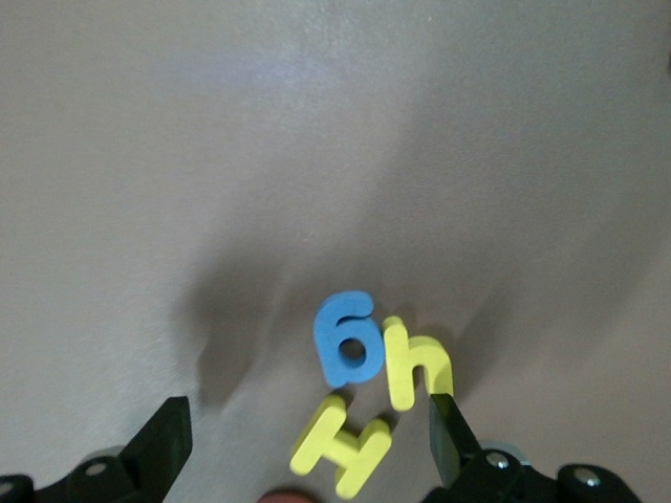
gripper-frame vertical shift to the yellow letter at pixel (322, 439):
Down: 0.006 metres.
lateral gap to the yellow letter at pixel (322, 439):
Right: 0.005 metres.
